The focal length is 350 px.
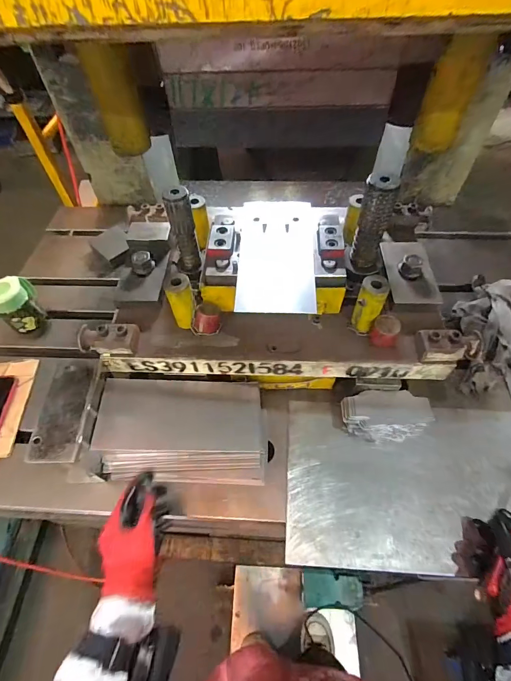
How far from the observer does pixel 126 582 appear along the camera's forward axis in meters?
0.387

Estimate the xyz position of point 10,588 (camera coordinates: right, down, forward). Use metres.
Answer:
(-0.859, 0.869, 1.223)

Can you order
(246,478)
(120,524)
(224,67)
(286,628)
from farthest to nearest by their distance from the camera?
(286,628)
(246,478)
(120,524)
(224,67)

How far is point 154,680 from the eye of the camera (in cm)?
35.2

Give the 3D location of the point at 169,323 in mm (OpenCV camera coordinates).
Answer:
(-147, -29, 596)

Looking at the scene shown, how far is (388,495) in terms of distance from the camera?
1.840ft

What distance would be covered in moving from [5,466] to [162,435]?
0.322 metres

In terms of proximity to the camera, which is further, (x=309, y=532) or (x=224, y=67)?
(x=309, y=532)

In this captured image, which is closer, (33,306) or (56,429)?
(56,429)

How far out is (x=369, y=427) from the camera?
0.568m

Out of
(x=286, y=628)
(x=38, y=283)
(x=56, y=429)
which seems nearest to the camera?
(x=56, y=429)

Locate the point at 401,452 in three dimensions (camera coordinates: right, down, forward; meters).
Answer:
(0.246, 0.189, 0.589)

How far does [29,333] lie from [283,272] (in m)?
0.568

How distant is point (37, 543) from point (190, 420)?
1247 mm

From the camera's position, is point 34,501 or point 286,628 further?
point 286,628

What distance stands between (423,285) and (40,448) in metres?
0.661

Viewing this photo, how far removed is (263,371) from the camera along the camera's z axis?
0.591 metres

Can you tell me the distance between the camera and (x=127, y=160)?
913mm

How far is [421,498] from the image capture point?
55.7 cm

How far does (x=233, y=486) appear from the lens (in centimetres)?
57.3

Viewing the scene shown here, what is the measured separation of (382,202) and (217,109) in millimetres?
264

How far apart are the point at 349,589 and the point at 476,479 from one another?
2.482ft

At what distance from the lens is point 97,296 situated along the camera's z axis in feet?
2.833
